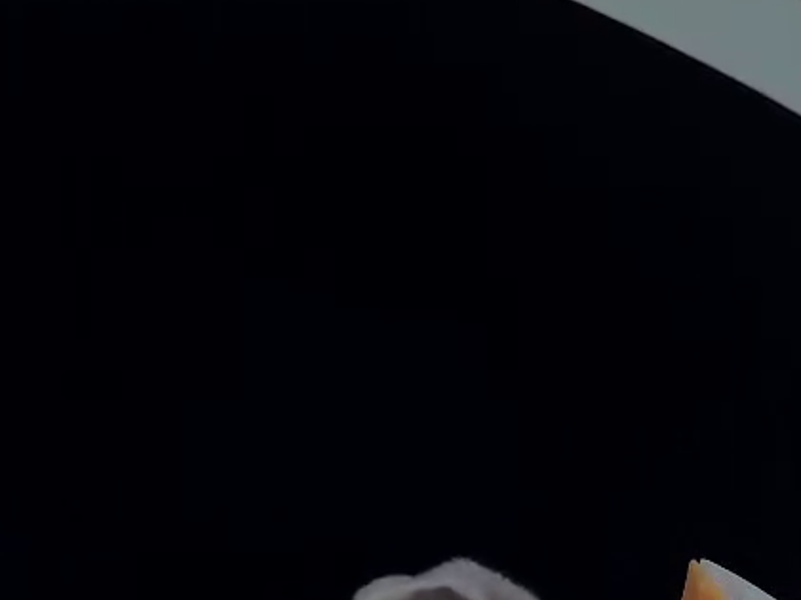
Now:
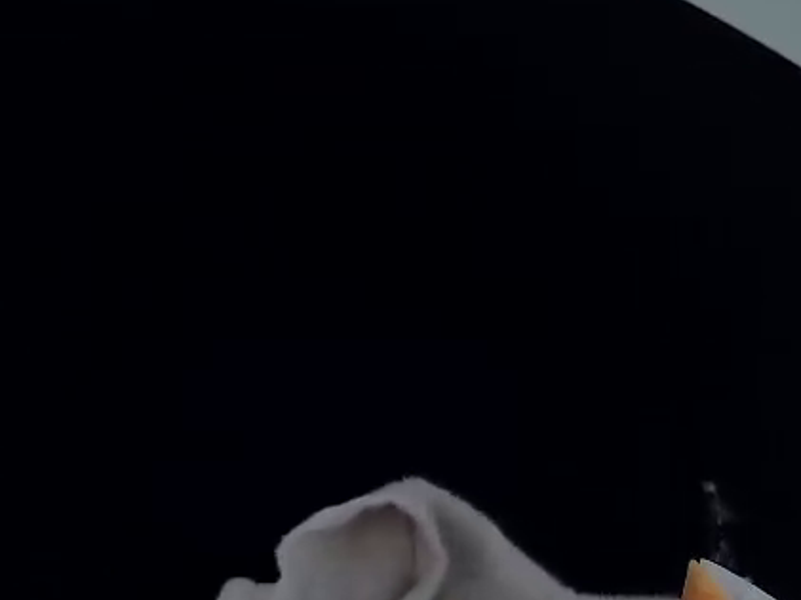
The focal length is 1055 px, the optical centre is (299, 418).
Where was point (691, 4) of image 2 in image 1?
[662, 42]
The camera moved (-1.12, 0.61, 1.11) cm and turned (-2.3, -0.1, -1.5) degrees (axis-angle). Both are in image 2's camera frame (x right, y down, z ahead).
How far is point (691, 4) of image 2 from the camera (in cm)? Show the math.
Match in image 1: (662, 42)
Lens distortion: too large to triangulate
Estimated depth ~ 69.2 cm
